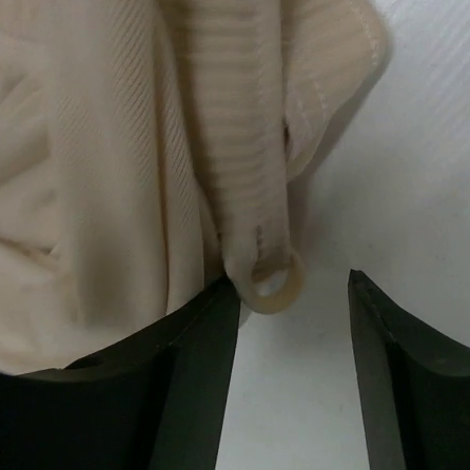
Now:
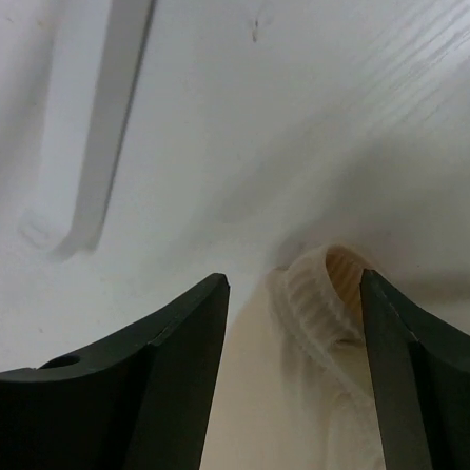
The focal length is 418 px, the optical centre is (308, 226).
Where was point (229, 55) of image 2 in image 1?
out of view
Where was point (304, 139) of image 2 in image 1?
out of view
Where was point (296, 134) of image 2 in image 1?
out of view
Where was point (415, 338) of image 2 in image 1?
on the gripper
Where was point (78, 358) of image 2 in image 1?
on the gripper
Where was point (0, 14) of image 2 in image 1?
out of view
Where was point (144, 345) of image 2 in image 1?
on the gripper
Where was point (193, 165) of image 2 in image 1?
out of view
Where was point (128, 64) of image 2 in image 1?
out of view
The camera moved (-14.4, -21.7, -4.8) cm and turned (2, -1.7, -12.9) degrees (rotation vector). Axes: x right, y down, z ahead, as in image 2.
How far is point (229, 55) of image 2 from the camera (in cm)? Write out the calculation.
Same point in image 1: out of view, so can't triangulate
Estimated depth ≈ 17.2 cm
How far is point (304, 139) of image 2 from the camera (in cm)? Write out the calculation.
Same point in image 1: out of view, so can't triangulate
Estimated depth ≈ 17.1 cm
